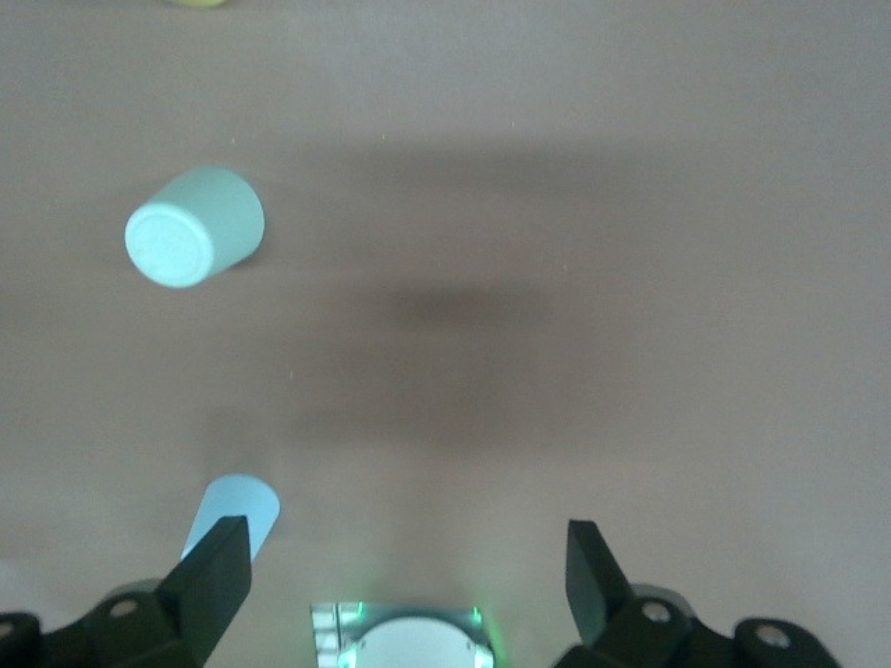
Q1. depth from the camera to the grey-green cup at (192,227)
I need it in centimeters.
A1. Its depth is about 33.4 centimeters.

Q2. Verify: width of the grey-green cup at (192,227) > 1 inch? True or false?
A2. True.

